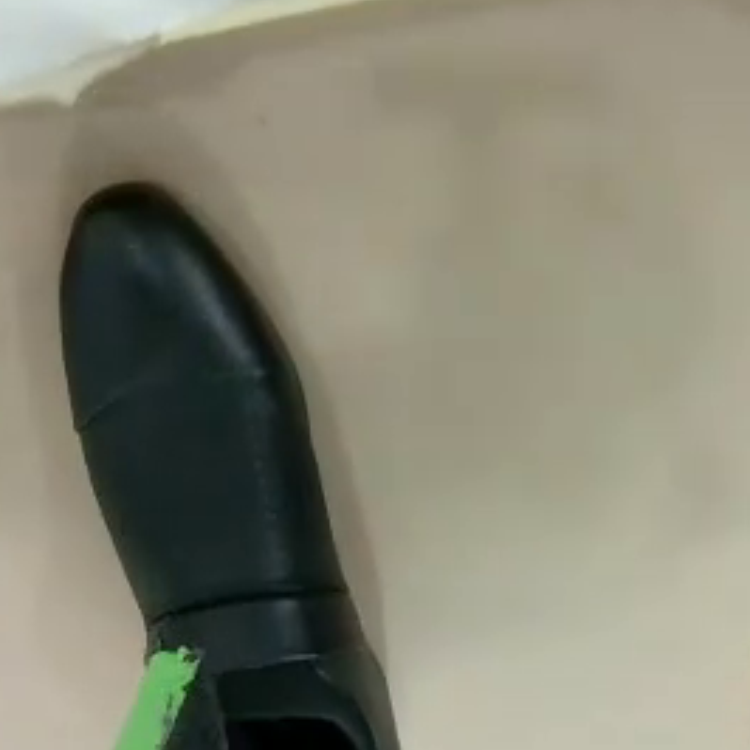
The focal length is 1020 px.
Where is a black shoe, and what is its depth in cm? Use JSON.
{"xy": [187, 393], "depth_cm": 33.1}
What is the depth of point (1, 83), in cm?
23.3
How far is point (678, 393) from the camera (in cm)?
39.7
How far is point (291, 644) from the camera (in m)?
0.321
